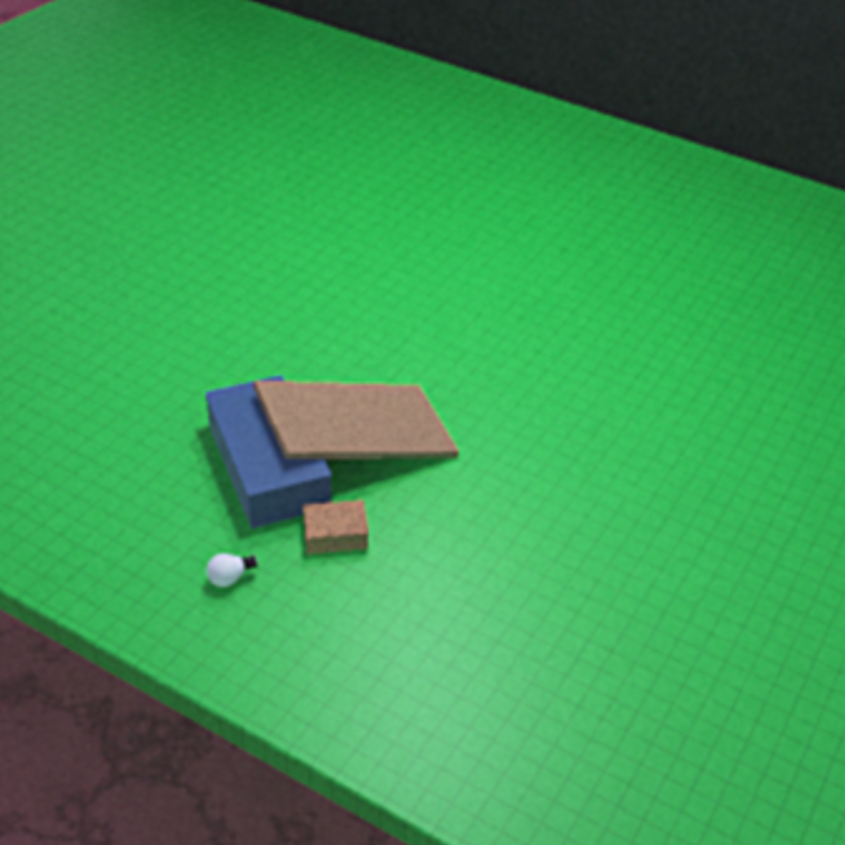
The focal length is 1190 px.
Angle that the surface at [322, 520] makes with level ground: 0 degrees
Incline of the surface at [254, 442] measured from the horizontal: 0 degrees
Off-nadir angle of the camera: 48 degrees
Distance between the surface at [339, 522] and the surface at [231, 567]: 4 inches
